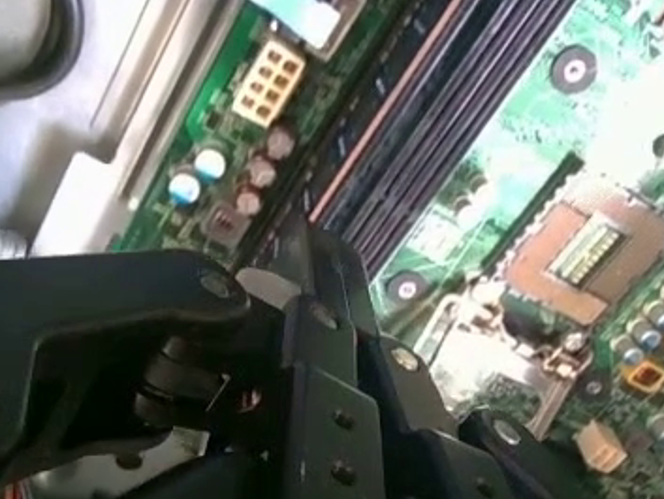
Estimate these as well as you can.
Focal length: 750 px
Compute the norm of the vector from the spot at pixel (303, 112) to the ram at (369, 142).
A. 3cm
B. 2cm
A
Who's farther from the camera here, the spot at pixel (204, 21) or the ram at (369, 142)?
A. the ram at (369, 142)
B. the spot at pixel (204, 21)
B
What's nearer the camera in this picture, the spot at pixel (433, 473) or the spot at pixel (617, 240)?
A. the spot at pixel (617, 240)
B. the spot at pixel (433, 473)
B
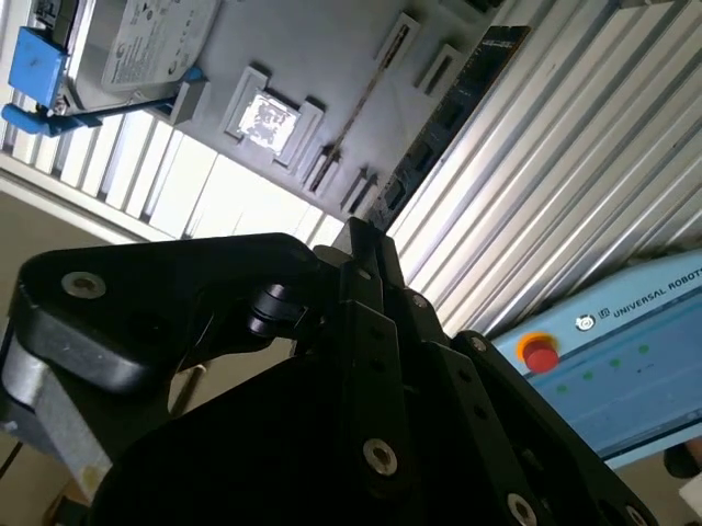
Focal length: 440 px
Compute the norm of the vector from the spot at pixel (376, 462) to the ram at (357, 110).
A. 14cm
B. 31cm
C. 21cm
B
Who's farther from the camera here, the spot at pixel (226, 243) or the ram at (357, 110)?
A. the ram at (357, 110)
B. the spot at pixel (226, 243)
A
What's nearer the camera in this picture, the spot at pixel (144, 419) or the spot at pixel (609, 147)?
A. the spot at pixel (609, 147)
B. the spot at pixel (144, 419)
B
